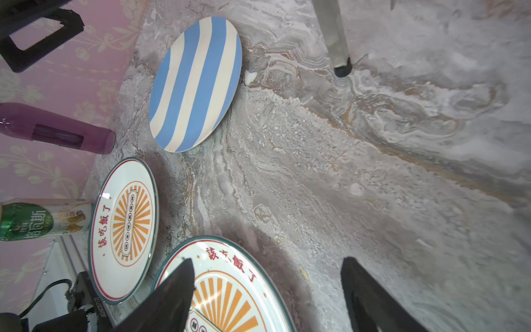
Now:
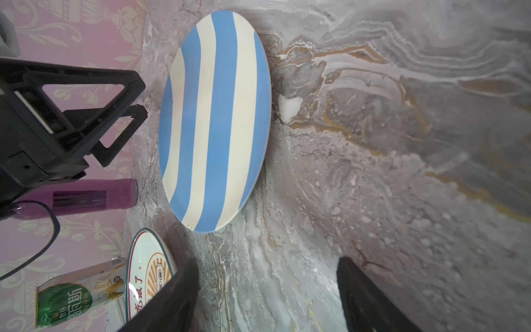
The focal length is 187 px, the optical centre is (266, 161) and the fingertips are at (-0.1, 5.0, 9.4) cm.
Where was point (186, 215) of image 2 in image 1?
[170, 143]
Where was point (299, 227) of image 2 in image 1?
[245, 138]
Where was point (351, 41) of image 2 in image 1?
[282, 48]
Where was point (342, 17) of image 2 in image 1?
[280, 37]
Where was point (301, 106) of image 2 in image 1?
[256, 76]
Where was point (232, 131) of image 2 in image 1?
[214, 89]
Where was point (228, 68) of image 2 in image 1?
[217, 52]
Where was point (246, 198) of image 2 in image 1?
[217, 124]
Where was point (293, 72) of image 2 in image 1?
[255, 59]
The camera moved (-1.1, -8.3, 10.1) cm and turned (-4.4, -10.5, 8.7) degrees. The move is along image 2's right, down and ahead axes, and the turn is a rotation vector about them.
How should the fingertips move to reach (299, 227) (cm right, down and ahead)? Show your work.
Match in image 1: (245, 138)
Lens distortion: small
Without the rotation = (245, 138) rotated by (4.4, 10.5, -8.7) degrees = (275, 124)
Disparity in y = 124 - 227 = -103 px
Pixels from centre = 124 - 161 = -37 px
Depth = (focal length * move down - pixels from centre * move ahead) / disparity = (187 * (-8.3) - (-37) * 10.1) / (-103) = (-1552.1 - (-373.7)) / (-103) = -1178.4 / (-103) = 11.4 cm
Right of the camera ~ 2.0 cm
Down from the camera ~ 3.8 cm
Offset = (right, down, depth) - fingertips = (2.0, 3.8, 11.4) - (-0.1, 5.0, 9.4) = (2.1, -1.2, 2.0) cm
Is that point where the fingertips would close? no
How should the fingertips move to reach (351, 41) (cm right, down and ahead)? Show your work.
Match in image 1: (282, 48)
Lens distortion: small
Without the rotation = (282, 48) rotated by (4.4, 10.5, -8.7) degrees = (299, 20)
Disparity in x = 299 - 351 = -52 px
Pixels from centre = 299 - 266 = 33 px
Depth = (focal length * move right - pixels from centre * move ahead) / disparity = (187 * (-1.1) - 33 * 10.1) / (-52) = (-205.7 - 333.3) / (-52) = -539 / (-52) = 10.4 cm
Right of the camera ~ 4.7 cm
Down from the camera ~ -6.3 cm
Offset = (right, down, depth) - fingertips = (4.7, -6.3, 10.4) - (-0.1, 5.0, 9.4) = (4.8, -11.3, 1.0) cm
Is that point where the fingertips would close? no
